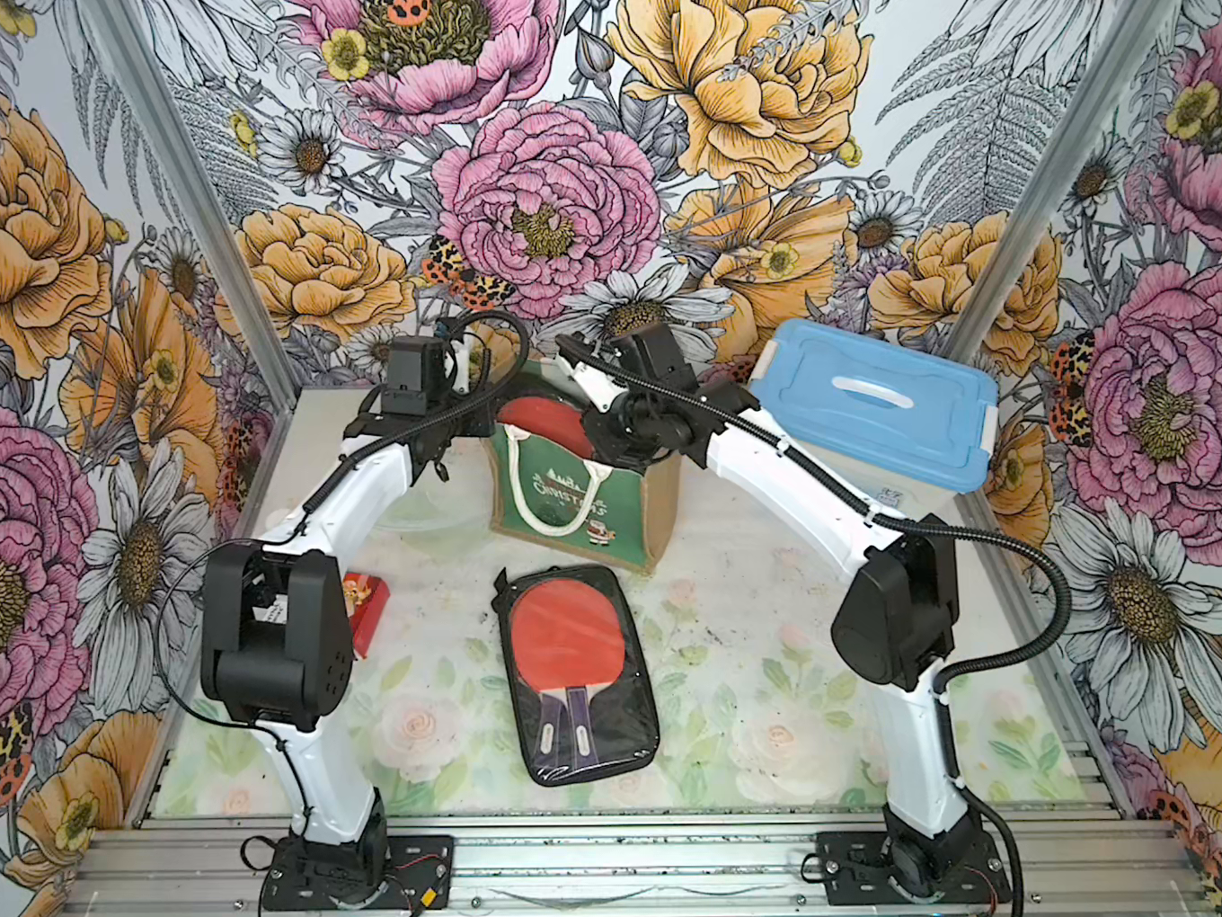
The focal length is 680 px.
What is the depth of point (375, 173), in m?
0.972
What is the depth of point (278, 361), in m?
1.196
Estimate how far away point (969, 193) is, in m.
0.997
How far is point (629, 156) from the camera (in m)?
0.963
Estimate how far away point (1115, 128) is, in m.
0.866
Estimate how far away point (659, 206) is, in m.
1.019
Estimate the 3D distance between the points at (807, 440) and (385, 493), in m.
0.589
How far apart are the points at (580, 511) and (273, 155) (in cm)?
65.2
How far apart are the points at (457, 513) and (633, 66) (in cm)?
67.1
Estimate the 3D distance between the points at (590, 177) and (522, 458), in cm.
42.2
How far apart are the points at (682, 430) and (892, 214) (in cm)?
62.2
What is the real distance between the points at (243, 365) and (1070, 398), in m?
1.255
